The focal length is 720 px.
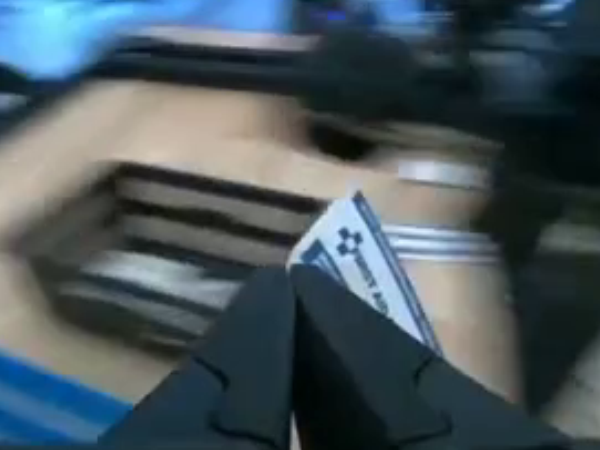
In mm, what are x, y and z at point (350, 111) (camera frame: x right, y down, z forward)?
(15, -34, 218)

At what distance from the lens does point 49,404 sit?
0.27 metres

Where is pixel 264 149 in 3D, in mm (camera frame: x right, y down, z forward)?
(-31, -63, 592)

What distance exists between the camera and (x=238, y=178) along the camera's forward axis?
0.55 meters

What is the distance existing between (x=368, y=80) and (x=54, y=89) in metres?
0.53

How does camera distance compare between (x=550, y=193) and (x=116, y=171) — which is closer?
(x=550, y=193)

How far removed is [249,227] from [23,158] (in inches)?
10.28

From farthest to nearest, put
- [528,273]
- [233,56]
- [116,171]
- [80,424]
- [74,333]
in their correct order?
1. [233,56]
2. [116,171]
3. [74,333]
4. [80,424]
5. [528,273]

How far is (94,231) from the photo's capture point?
427mm

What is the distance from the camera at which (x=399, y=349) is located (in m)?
0.08

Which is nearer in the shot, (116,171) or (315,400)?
(315,400)

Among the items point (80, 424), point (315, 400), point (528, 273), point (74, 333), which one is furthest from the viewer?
point (74, 333)

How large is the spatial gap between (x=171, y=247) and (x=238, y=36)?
483 mm

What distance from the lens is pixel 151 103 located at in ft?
2.24

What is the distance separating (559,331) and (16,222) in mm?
394

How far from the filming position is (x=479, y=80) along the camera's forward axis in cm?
20.4

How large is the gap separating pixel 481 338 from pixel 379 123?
205mm

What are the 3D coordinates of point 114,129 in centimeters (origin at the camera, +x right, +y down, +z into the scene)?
(-16.8, -8.6, 62.8)

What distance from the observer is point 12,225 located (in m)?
0.48

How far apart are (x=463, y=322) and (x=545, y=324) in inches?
8.11

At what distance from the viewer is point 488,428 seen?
0.207 feet

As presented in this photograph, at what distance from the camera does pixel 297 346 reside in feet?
0.29

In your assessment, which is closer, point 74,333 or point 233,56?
point 74,333
